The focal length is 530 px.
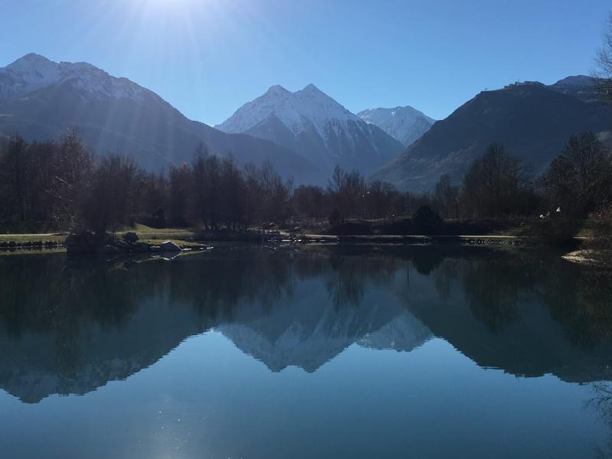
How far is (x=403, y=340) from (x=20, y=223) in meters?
66.8

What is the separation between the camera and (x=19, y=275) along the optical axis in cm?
3524

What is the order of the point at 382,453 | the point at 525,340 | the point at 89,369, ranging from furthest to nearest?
the point at 525,340 → the point at 89,369 → the point at 382,453

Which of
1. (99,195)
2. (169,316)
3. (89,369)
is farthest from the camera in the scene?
(99,195)

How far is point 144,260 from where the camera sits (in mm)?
49359

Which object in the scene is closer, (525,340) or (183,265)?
(525,340)

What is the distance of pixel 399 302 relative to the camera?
27.4 metres

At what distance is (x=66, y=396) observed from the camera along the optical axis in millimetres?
12124

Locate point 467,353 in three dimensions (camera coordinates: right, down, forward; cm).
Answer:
(510, 390, 1698)

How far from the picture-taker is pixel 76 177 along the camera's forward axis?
67.0 meters

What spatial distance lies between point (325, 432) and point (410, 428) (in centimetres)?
168

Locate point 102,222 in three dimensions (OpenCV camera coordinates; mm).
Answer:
(-21419, -760, 55854)

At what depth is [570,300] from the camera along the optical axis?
2619cm

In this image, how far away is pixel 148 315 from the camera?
2269 centimetres

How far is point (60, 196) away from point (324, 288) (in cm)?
4650

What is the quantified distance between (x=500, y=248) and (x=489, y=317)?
48525 mm

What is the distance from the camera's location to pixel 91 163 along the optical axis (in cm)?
7086

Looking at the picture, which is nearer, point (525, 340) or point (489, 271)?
point (525, 340)

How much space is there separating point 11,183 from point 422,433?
8208cm

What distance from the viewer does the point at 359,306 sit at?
86.7ft

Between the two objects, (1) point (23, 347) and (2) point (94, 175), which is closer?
(1) point (23, 347)

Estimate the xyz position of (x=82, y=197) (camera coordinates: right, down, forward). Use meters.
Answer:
(-23.21, -3.28, 54.91)

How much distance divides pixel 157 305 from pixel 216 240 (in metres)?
52.2
